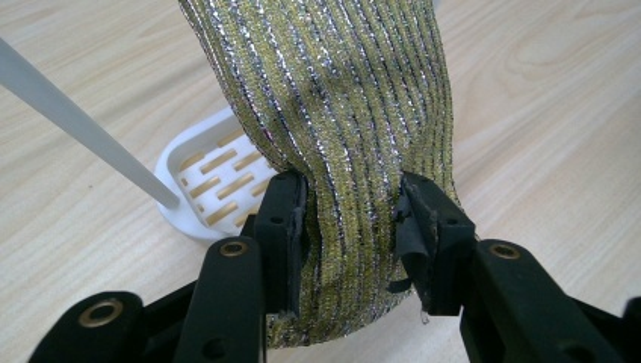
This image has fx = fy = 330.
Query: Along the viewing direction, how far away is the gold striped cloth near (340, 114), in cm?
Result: 9.2 centimetres
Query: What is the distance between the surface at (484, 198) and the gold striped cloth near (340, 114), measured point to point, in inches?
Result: 5.7 inches
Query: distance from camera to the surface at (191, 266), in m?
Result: 0.175 metres
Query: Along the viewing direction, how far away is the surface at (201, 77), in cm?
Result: 21.7 centimetres
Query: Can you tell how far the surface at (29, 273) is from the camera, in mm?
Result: 169 millimetres
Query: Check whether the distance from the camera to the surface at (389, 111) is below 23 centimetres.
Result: yes
